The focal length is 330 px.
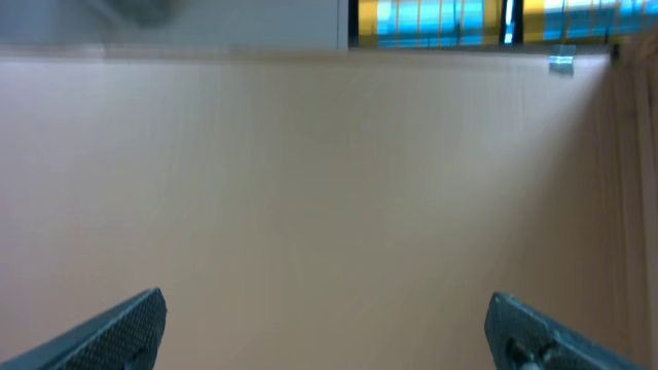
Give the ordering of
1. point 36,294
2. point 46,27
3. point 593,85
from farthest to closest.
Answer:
1. point 46,27
2. point 36,294
3. point 593,85

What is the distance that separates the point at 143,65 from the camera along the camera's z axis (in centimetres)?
65.7

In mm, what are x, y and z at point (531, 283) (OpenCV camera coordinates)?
(361, 175, 582)

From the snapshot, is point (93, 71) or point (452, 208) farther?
point (93, 71)

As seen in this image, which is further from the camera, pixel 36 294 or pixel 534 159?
pixel 36 294

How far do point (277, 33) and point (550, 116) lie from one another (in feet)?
6.756

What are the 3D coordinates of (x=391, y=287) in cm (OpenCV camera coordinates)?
(11.8, 18.6, 60.0)

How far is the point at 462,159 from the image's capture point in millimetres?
603

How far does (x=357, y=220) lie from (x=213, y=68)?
1.325ft

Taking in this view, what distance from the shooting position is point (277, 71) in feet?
2.096

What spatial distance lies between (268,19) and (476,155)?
2.120 m

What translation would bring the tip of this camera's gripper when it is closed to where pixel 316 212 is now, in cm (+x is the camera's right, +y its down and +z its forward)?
(-1.8, 1.8, 52.5)

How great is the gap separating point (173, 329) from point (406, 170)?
1.735ft

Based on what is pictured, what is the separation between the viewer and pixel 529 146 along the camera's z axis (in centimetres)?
59.5

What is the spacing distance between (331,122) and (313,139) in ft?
0.152

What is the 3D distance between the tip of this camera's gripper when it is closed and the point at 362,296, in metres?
0.539

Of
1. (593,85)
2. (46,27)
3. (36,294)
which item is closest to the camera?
(593,85)

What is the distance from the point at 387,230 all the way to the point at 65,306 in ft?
2.100

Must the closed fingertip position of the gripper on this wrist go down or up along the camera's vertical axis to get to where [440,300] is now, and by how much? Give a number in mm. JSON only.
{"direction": "down", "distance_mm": 173}

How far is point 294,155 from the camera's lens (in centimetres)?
62.9

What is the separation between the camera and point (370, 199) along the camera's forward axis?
2.008ft

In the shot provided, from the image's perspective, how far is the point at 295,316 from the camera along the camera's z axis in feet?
2.001

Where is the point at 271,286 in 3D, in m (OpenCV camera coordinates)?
(-0.100, 0.190, 0.618)

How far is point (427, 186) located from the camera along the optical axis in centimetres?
60.5

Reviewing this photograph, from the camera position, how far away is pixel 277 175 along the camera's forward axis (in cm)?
62.9

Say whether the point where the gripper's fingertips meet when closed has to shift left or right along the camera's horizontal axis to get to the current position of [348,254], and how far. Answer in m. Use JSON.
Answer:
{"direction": "right", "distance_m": 0.041}
